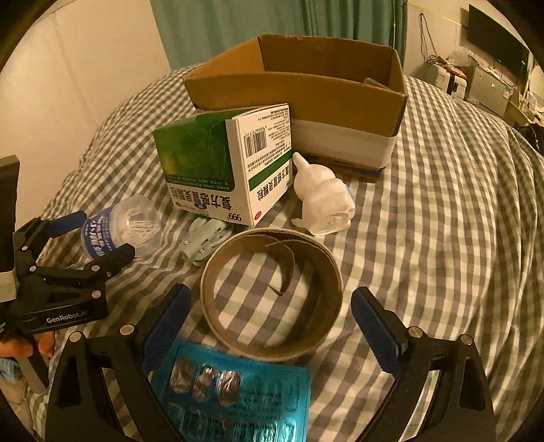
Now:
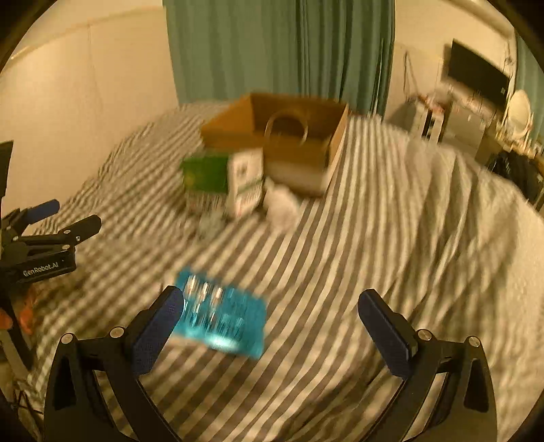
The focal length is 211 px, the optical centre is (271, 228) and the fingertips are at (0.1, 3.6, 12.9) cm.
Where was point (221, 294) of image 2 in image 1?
[235, 384]
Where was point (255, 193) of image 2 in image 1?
[281, 177]
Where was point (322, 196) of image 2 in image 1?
[378, 176]
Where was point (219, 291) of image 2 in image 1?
[230, 380]
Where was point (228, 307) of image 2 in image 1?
[247, 405]
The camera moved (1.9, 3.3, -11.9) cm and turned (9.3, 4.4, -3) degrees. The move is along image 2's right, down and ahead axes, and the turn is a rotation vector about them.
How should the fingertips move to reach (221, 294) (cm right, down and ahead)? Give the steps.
Same point in image 1: (235, 384)
Lens distortion: too large to triangulate
Estimated depth ≈ 19.8 cm
Right of the camera ≈ -5.0 cm
Down from the camera ≈ 6.6 cm
From the fingertips = (right, down, depth) - fingertips = (-5.0, 6.6, 19.8) - (0.1, 3.6, 12.9) = (-5.1, 3.0, 6.9) cm
Is that point where the fingertips would close? no
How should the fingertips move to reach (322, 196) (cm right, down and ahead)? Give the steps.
Same point in image 1: (378, 176)
Lens distortion: too large to triangulate
Estimated depth ≈ 33.2 cm
Right of the camera ≈ 8.3 cm
Down from the camera ≈ -5.2 cm
From the fingertips = (right, down, depth) - fingertips = (8.3, -5.2, 33.2) - (0.1, 3.6, 12.9) = (8.2, -8.8, 20.3) cm
Is that point where the fingertips would close? no
